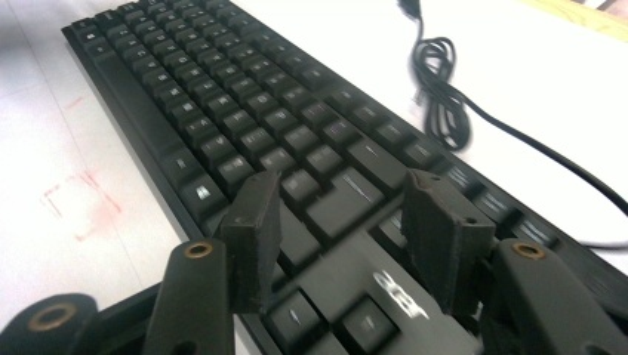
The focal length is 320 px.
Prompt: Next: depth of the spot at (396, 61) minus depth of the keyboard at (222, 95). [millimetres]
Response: 57 mm

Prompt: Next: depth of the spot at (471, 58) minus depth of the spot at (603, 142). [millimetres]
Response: 55 mm

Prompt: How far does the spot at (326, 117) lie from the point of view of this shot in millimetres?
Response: 180 mm

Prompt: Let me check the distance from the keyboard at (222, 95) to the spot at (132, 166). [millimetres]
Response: 68 mm

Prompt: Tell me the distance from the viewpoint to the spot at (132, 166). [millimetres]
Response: 189 mm

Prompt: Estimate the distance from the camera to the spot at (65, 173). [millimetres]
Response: 186 mm

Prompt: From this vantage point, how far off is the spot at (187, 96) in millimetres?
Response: 196 mm

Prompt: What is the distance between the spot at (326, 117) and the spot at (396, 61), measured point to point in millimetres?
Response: 109 mm

